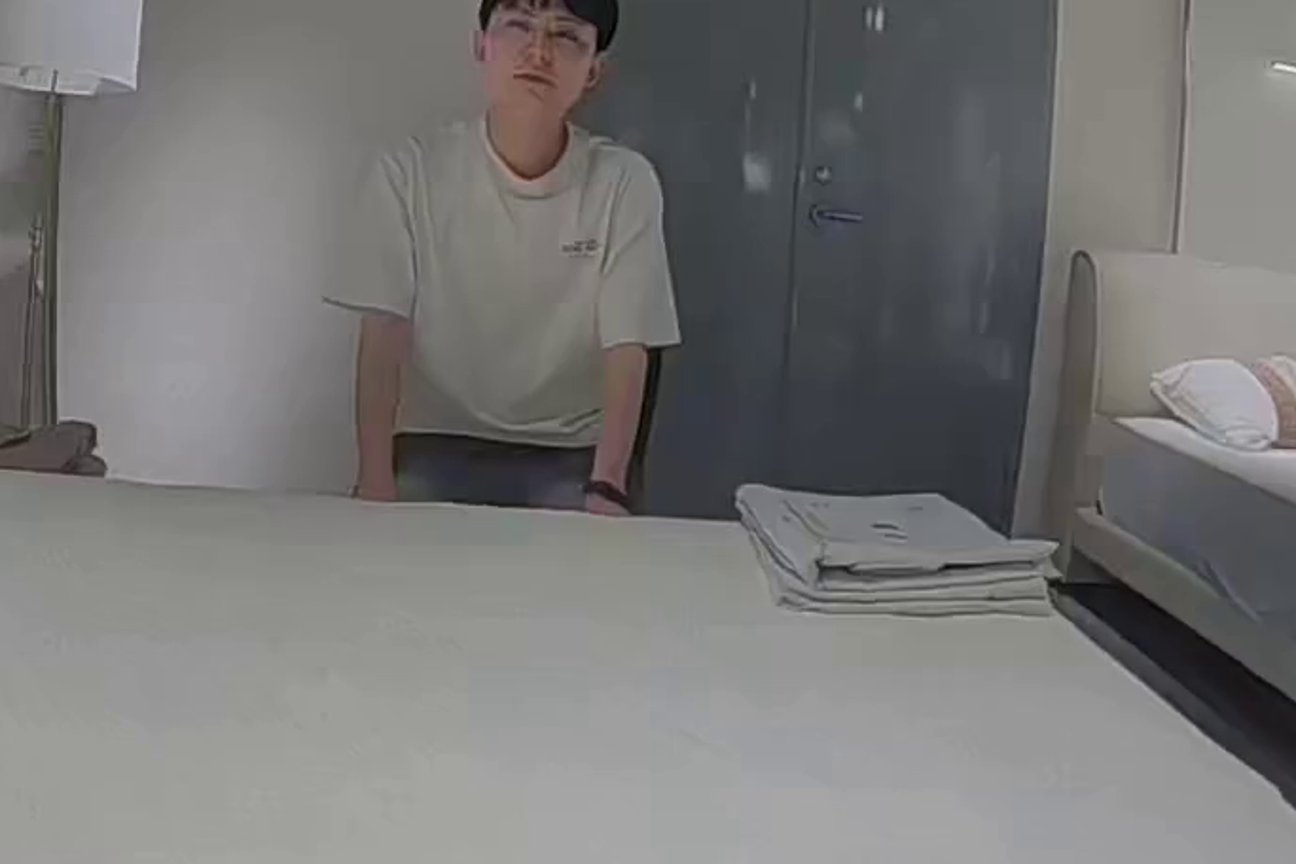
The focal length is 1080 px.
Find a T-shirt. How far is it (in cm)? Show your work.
Location: (520, 277)
Opposite edges: (344, 266), (671, 297)
Span in pixels = sqrt((671 - 344)**2 + (297 - 266)**2) = 328 px
Physical span ~ 45.8 cm
Distance = focal length * physical span / span in pixels = 1080 * 45.8 / 328 = 150.8 cm
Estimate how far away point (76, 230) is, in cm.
272.6
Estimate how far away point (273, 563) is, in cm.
106.1
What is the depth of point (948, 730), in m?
0.771
